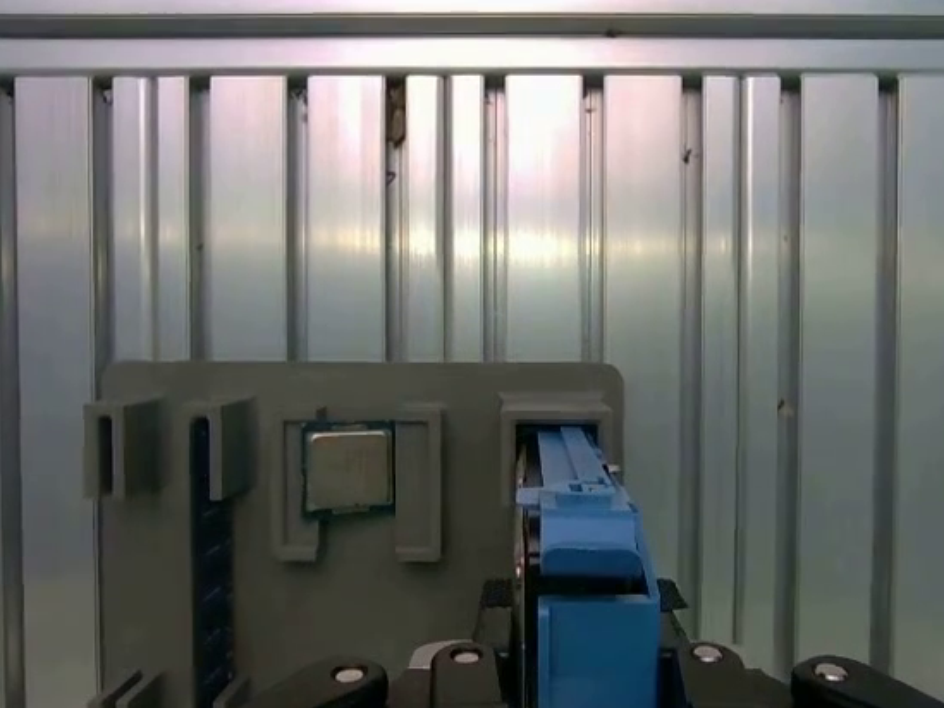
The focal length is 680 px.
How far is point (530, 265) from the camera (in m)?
0.275
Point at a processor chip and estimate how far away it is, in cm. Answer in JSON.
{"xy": [348, 468], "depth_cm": 26.0}
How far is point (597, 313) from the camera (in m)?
0.277
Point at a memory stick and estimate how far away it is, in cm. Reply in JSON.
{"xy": [202, 578], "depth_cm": 25.0}
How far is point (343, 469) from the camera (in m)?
0.259
